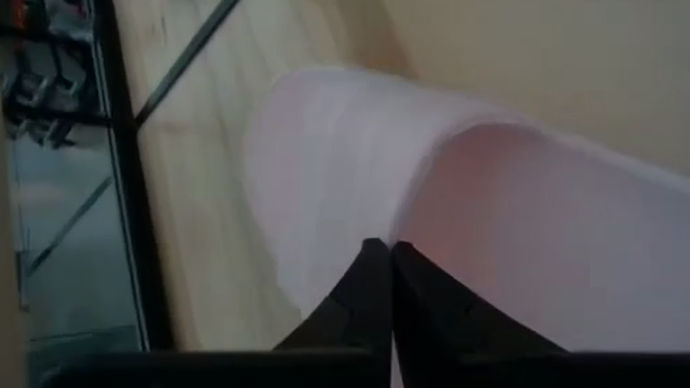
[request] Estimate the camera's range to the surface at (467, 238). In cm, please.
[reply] 15.5 centimetres
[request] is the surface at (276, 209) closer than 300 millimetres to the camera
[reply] yes
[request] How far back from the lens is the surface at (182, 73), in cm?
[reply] 33.3 centimetres
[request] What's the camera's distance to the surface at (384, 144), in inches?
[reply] 5.1 inches
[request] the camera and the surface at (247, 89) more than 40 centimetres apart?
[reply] no
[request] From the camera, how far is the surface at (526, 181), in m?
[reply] 0.151 metres
